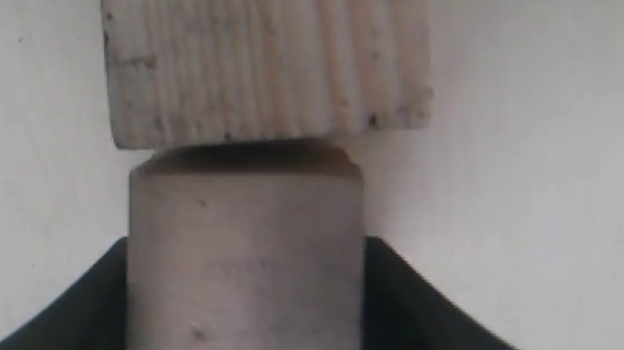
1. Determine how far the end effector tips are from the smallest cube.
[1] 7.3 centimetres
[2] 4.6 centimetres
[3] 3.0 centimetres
3
